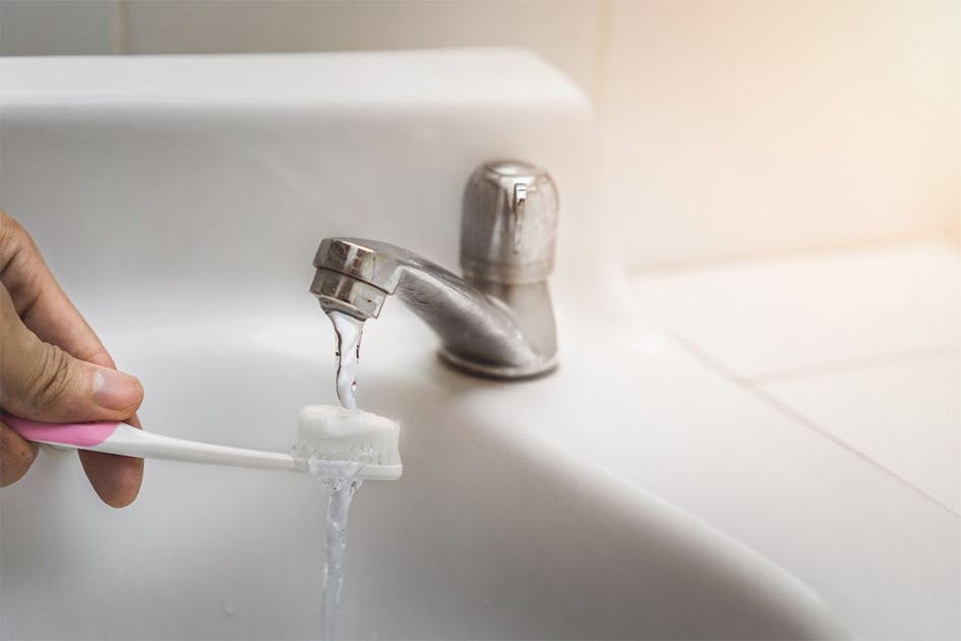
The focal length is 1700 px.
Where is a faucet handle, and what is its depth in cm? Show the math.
Pixel: (508, 223)
Endpoints: (504, 283), (514, 161)
Size in the image = sqrt((514 - 504)^2 + (283 - 161)^2) = 122 px
True size: about 4.5 cm
Distance from the camera = focal length * true size / size in the image = 1700 * 4.5 / 122 = 62.7 cm
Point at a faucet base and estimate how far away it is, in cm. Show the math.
Pixel: (498, 368)
Endpoints: (440, 359), (555, 368)
Size in the image = sqrt((555 - 440)^2 + (368 - 359)^2) = 115 px
True size: about 4.4 cm
Distance from the camera = focal length * true size / size in the image = 1700 * 4.4 / 115 = 65.0 cm
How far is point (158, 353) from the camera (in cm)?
64.4
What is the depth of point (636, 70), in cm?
75.0
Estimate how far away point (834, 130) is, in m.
0.80
